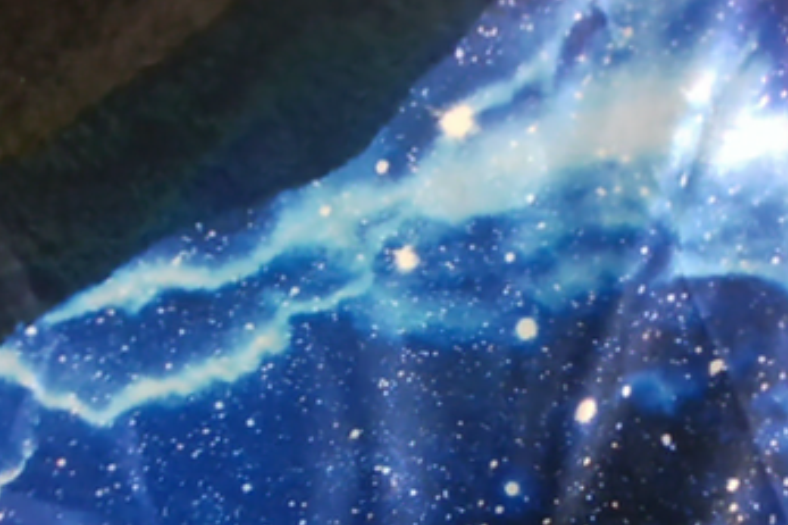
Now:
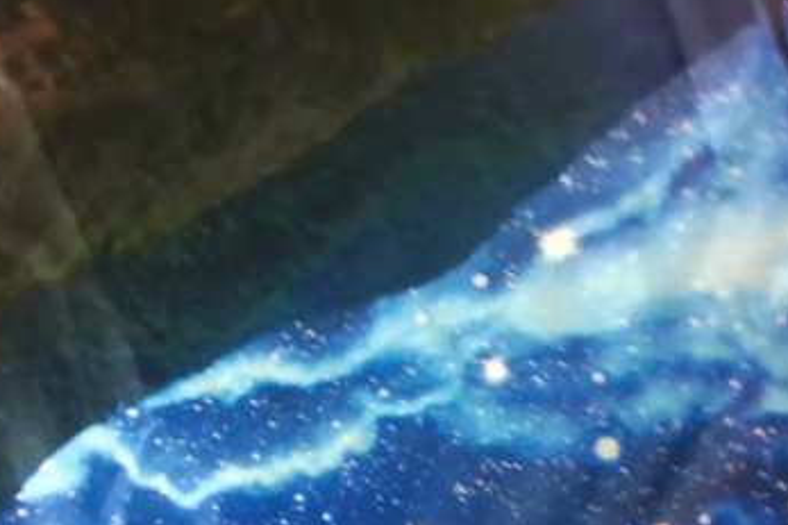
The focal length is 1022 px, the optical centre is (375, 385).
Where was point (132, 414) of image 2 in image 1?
[32, 333]
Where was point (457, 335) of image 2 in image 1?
[364, 225]
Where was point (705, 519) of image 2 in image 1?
[626, 390]
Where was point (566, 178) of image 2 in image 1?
[460, 52]
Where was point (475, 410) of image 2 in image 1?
[389, 301]
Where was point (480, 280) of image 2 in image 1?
[382, 166]
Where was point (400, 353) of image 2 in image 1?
[308, 248]
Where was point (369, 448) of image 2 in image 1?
[285, 349]
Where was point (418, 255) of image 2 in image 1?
[316, 142]
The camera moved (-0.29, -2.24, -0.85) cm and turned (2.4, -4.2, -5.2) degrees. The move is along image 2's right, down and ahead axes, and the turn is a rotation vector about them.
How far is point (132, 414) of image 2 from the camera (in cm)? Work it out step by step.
Match in image 1: (32, 333)
Lens distortion: small
With the camera's turn undone = (32, 333) rotated by (-2.4, 4.2, 5.2) degrees = (118, 350)
Parallax in y = 350 - 414 = -64 px
Pixels from centre = 350 - 385 = -35 px
Depth = (focal length · move down - pixels from centre · move ahead) / parallax = (1022 · (-2.24) - (-35) · (-0.85)) / (-64) = (-2289.28 - 29.75) / (-64) = -2319.03 / (-64) = 36.2 cm
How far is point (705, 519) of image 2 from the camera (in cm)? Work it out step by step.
Match in image 1: (626, 390)
Lens distortion: small
With the camera's turn undone = (626, 390) rotated by (-2.4, 4.2, 5.2) degrees = (704, 460)
Parallax in y = 460 - 519 = -59 px
Pixels from centre = 460 - 385 = 75 px
Depth = (focal length · move down - pixels from centre · move ahead) / parallax = (1022 · (-2.24) - 75 · (-0.85)) / (-59) = (-2289.28 - (-63.75)) / (-59) = -2225.53 / (-59) = 37.7 cm
